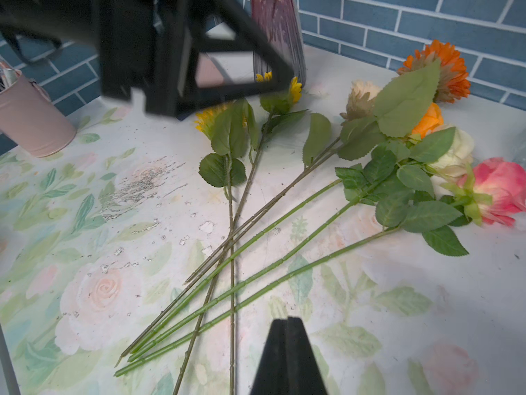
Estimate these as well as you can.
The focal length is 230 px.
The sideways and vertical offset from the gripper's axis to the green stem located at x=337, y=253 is 0.067 metres right and 0.102 metres down.
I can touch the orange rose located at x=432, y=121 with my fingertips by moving 0.209 metres right, 0.026 metres up and 0.277 metres forward.
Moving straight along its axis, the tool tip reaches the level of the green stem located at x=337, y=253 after 0.167 metres.
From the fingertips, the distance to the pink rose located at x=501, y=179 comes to 0.304 metres.
